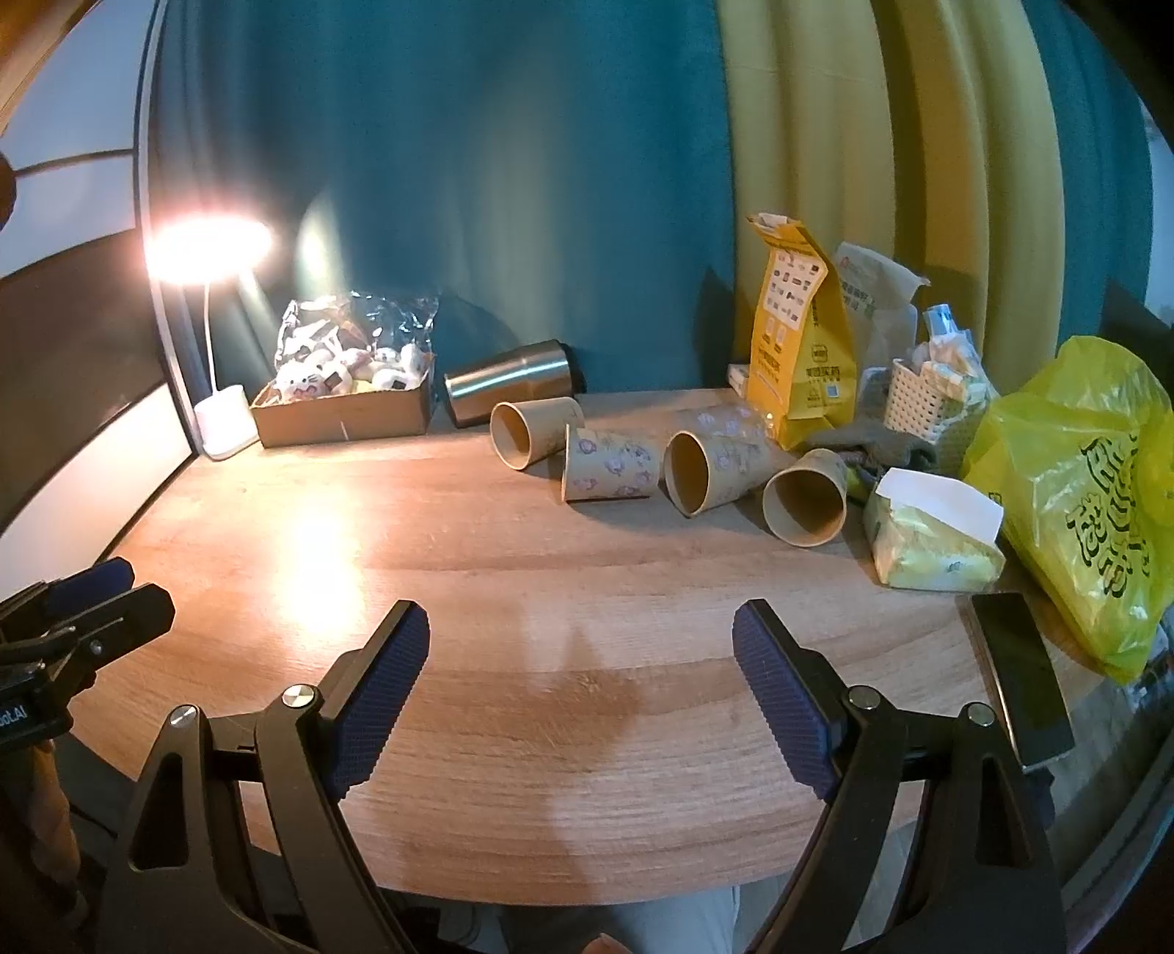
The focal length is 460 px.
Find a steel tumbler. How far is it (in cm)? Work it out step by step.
Pixel: (511, 380)
Opposite edges: (447, 403), (571, 363)
Size in the image = √((571 - 447)² + (403 - 363)²) = 130 px
True size ≈ 16.2 cm
Distance from the camera = focal length · true size / size in the image = 460 · 16.2 / 130 = 57.3 cm
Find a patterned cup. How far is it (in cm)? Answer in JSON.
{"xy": [610, 464], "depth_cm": 39.2}
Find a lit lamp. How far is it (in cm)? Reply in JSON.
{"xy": [221, 419], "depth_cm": 51.5}
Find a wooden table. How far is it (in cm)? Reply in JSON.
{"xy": [514, 588], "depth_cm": 33.7}
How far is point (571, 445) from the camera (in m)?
0.387
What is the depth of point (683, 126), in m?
0.454
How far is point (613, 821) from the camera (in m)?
0.189
